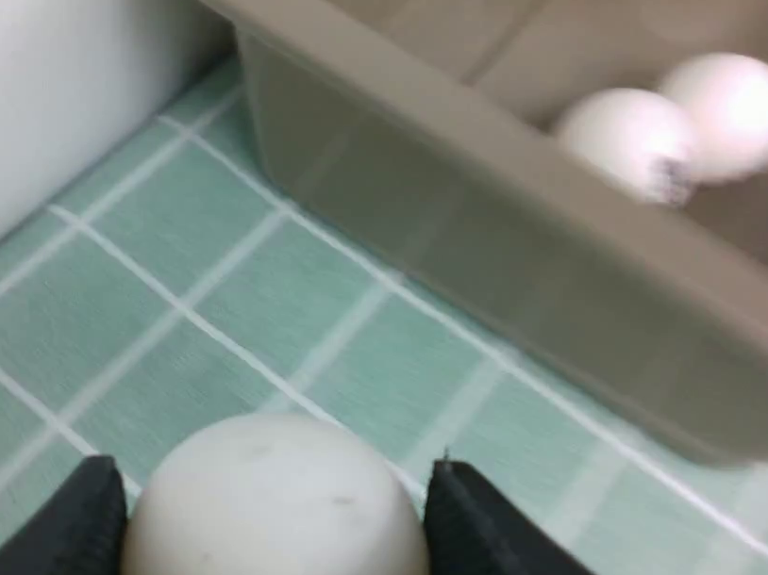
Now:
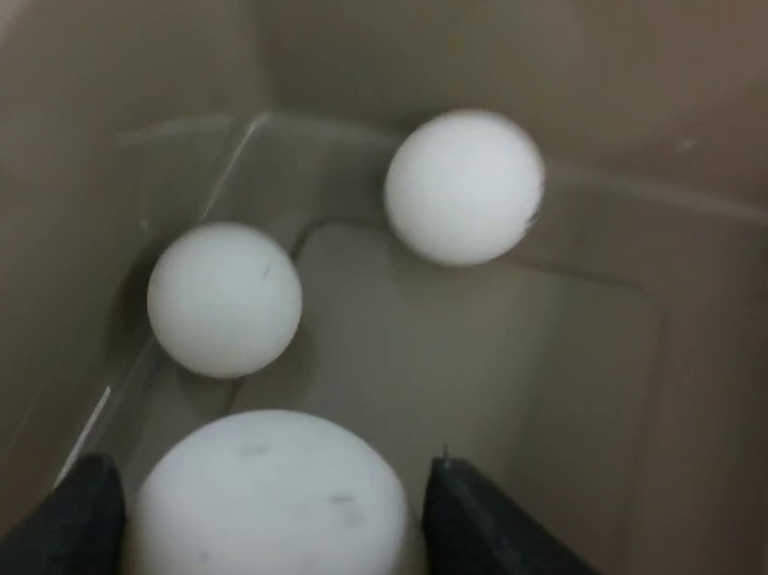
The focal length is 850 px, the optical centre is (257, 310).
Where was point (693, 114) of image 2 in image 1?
out of view
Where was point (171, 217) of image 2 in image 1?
out of view
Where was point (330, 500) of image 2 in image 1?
moved
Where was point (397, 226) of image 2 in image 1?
out of view
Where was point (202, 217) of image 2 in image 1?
out of view
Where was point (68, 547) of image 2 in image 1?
on the gripper
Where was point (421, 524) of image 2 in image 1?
on the gripper
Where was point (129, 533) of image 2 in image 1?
on the gripper
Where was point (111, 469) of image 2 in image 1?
on the gripper
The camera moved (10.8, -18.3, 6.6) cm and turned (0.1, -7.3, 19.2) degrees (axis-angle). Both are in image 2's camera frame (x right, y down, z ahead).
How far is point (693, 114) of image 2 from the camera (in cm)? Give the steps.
In image 1: out of view, so can't triangulate
Depth by eye: about 22.5 cm
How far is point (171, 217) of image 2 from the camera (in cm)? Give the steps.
In image 1: out of view, so can't triangulate
Depth by eye: about 26.6 cm
